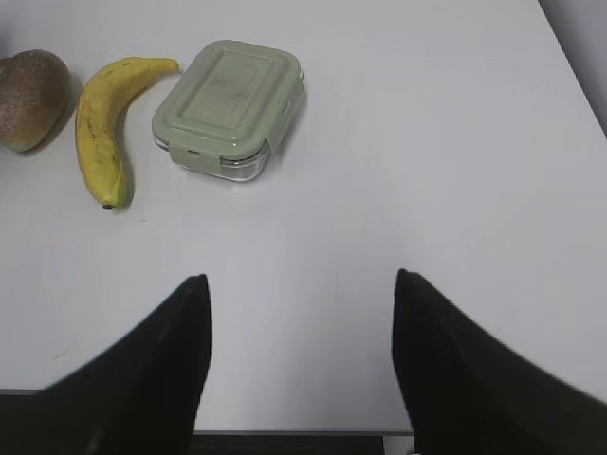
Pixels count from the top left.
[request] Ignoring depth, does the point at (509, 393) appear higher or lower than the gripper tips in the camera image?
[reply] Lower
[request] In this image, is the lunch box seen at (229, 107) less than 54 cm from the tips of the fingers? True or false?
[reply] True
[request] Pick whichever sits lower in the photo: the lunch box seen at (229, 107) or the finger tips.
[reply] The finger tips
